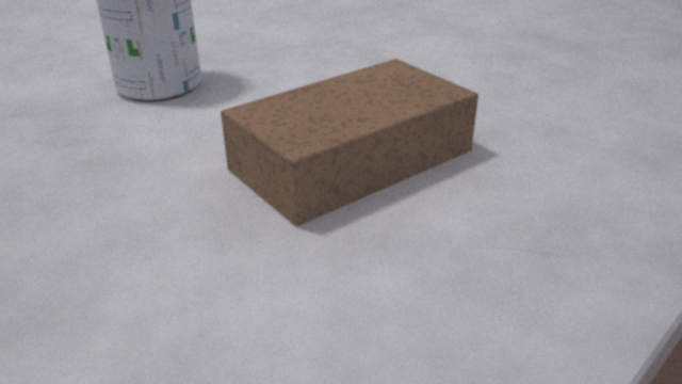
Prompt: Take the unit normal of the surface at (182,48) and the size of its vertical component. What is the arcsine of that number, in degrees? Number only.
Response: 0

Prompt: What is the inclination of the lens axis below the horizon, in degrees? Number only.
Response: 33

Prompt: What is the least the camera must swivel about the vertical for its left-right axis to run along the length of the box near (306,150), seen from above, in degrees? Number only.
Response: 37

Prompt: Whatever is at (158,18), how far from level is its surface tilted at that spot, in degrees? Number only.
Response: 90

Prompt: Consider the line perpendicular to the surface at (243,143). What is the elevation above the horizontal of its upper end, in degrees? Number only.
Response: 0

